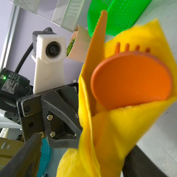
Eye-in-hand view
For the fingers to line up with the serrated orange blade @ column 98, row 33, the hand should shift 1.5 centimetres to the right.
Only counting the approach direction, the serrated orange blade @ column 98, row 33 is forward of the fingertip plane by 1.7 centimetres.
